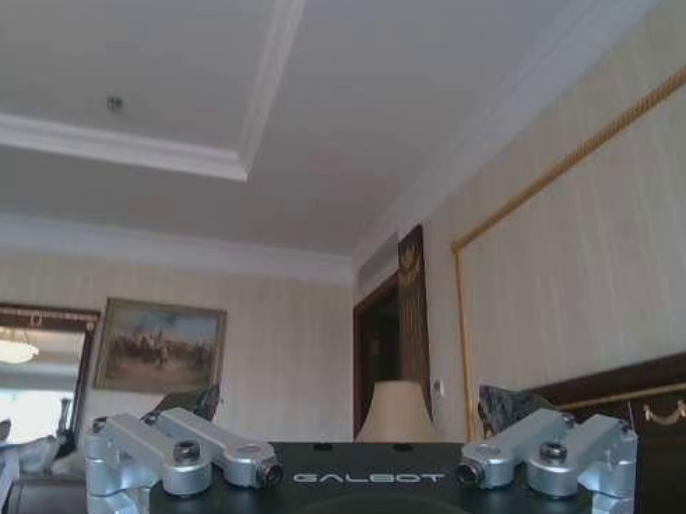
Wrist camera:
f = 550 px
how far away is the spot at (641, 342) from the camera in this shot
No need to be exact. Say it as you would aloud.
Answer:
one hundred sixty-two centimetres
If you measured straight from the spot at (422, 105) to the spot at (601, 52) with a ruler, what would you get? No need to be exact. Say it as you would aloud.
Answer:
eighty-three centimetres
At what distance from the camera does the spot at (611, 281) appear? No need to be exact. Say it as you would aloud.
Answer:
one hundred seventy-seven centimetres
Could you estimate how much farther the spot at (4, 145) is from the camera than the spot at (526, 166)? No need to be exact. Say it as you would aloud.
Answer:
fifty-three centimetres
